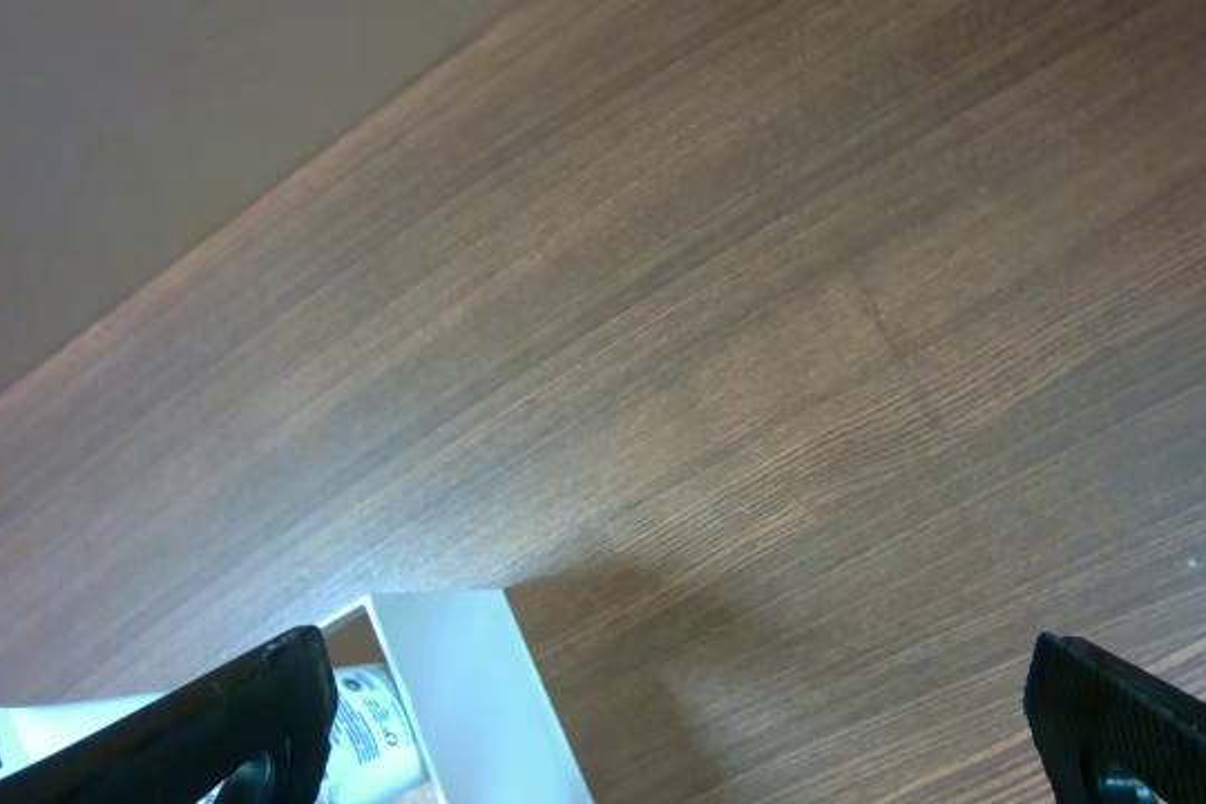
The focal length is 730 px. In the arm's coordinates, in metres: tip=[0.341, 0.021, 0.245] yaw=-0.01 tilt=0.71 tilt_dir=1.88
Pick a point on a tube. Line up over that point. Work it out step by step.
Tube: pixel (376, 771)
Spot straight below the gripper: (846, 605)
Gap right in the image ≈ -0.158 m
Gap up in the image ≈ -0.057 m
Image right, in the arm's axes = (cos(yaw), sin(yaw)) = (cos(-0.01), sin(-0.01)) = (1.000, -0.010)
Image up, in the arm's axes = (-sin(yaw), cos(yaw)) = (0.010, 1.000)
Move = gap right × image right + gap up × image up = -0.158 × (1.000, -0.010) + (-0.057) × (0.010, 1.000) = (-0.159, -0.055) m
Target = tip + move = (0.341, 0.021) + (-0.159, -0.055) = (0.182, -0.034) m
Distance to move = √((-0.159)² + (-0.055)²) = 0.168 m
Lined up before moving (within 0.02 m)? 0.168 ≥ 0.02, so no
